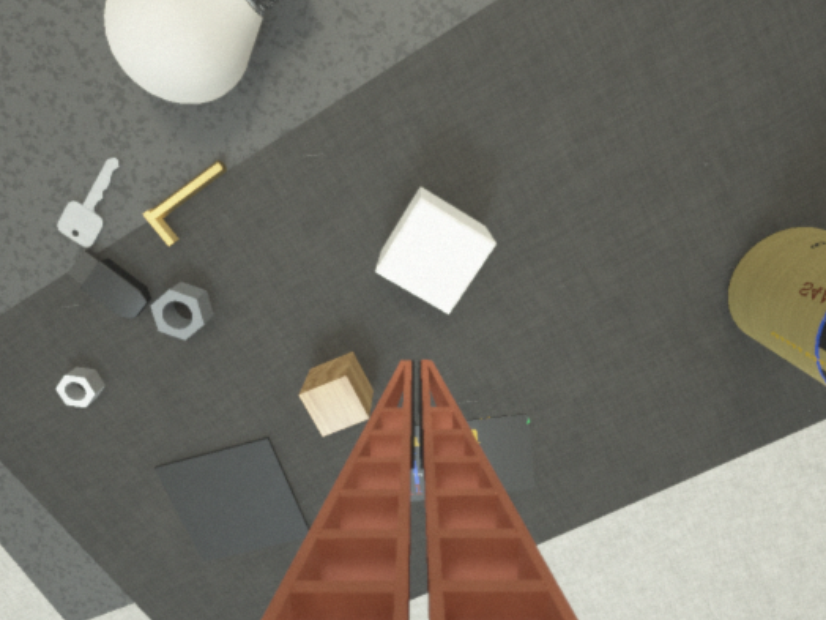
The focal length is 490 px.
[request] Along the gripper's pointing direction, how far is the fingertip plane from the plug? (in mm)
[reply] 143 mm.
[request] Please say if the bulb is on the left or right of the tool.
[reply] Left.
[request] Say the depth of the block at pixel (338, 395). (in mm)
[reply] 258 mm.
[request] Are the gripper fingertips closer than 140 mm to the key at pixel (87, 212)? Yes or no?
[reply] No.
